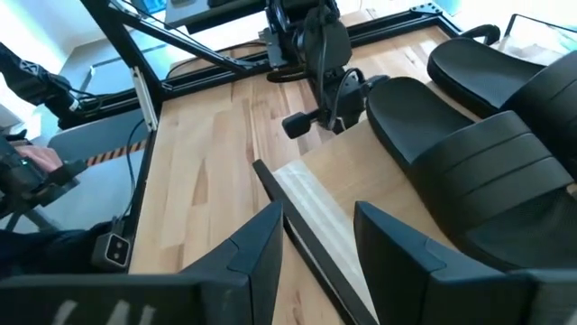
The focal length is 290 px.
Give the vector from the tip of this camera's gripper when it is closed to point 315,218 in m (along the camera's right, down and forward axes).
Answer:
(0.012, 0.037, 0.193)

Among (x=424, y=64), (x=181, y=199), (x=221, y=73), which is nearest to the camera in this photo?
(x=181, y=199)

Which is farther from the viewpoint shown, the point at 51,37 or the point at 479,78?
the point at 51,37

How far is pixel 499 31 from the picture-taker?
620 mm

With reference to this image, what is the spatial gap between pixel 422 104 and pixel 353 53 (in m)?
0.45

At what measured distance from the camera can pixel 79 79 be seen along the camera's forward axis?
3262mm

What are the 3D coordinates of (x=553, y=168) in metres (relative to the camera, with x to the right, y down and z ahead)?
(0.201, 0.004, 0.224)

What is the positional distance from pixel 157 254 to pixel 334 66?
1.350 ft

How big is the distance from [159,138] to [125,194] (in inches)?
5.96

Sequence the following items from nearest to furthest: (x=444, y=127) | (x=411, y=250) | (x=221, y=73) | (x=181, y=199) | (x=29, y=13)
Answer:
(x=411, y=250) → (x=444, y=127) → (x=181, y=199) → (x=221, y=73) → (x=29, y=13)

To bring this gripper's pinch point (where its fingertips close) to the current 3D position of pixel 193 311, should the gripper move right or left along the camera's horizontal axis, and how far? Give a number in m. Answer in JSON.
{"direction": "left", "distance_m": 0.023}

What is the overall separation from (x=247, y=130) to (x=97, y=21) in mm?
391

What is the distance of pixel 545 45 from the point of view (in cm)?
38.7

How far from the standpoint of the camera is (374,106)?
1.139ft

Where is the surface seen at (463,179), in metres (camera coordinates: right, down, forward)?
(0.140, 0.013, 0.240)

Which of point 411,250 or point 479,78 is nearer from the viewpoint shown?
point 411,250

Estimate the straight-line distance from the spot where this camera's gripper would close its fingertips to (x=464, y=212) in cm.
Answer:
18.7

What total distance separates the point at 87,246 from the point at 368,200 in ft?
2.73

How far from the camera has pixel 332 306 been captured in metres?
0.38

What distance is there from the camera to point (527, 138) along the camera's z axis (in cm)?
23.8

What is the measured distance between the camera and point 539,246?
21.7 centimetres

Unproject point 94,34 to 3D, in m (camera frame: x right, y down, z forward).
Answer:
(-2.480, -1.599, 3.607)

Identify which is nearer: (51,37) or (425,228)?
(425,228)

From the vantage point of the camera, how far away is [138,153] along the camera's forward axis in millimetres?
678

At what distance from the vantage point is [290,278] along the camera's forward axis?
0.42 meters

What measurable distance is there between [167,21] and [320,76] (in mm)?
827

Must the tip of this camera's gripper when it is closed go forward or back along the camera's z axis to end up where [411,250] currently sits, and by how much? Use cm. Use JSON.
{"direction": "back", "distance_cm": 4.0}
